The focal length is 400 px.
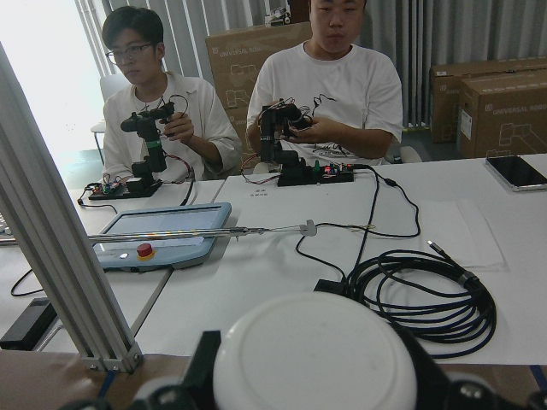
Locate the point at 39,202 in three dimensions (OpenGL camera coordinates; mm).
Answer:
(-219, 3, -369)

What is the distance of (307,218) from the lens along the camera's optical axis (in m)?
0.88

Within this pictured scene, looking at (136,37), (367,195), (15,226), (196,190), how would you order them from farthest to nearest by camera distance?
1. (136,37)
2. (196,190)
3. (367,195)
4. (15,226)

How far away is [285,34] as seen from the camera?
8.436 ft

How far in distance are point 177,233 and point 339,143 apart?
2.281ft

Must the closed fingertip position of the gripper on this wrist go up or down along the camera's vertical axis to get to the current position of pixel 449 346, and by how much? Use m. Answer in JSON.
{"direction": "down", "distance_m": 0.135}

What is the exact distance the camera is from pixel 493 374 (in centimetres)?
41.4

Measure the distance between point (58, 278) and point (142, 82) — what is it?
1113 mm

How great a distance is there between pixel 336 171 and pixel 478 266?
0.45m

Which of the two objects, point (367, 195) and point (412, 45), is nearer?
point (367, 195)

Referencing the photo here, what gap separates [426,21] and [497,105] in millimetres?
928

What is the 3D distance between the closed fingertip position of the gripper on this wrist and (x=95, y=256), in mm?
336

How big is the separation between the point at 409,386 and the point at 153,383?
42.9 cm

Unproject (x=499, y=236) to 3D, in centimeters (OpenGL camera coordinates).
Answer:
(41.1, -5.7, -72.7)

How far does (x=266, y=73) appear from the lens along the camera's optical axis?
4.654 feet

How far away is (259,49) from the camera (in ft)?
8.61

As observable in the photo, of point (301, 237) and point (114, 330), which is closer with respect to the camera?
point (114, 330)

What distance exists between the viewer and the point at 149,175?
44.82 inches

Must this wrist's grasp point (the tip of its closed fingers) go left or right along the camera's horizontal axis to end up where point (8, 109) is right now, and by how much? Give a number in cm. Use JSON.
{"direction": "left", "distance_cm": 23.4}

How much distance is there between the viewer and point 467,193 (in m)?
0.87

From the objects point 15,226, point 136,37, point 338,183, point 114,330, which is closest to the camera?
point 15,226

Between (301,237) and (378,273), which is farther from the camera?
(301,237)

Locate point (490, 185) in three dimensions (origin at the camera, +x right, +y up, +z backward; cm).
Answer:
(47.7, 4.3, -88.2)

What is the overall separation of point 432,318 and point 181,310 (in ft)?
1.32

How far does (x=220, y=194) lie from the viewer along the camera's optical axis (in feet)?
3.45

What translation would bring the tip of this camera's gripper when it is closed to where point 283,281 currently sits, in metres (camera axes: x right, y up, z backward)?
(0.003, -0.079, -0.550)

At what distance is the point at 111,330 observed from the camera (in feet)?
1.47
